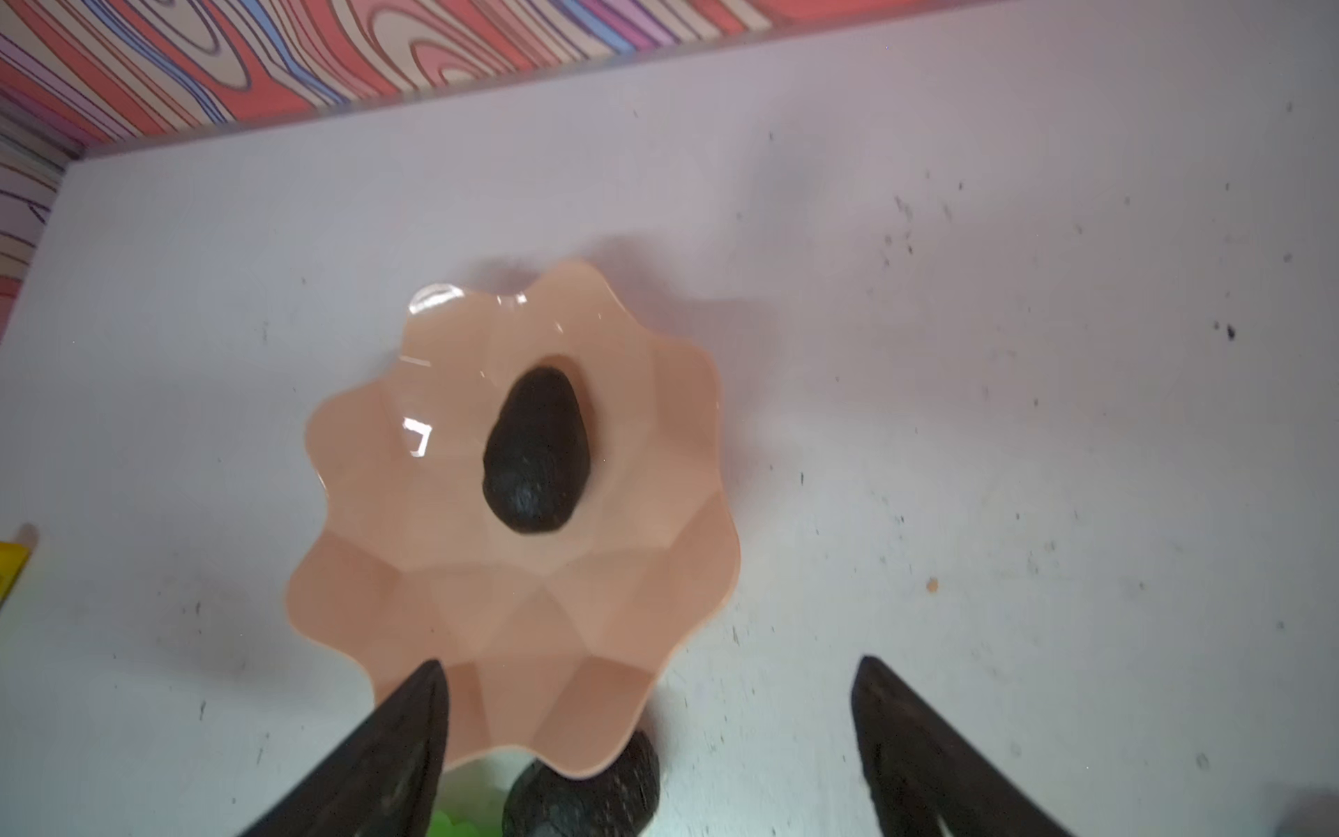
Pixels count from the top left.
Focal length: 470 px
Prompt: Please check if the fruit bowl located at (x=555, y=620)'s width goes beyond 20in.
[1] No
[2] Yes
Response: [1]

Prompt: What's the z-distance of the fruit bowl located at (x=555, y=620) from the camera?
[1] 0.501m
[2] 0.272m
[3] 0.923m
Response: [2]

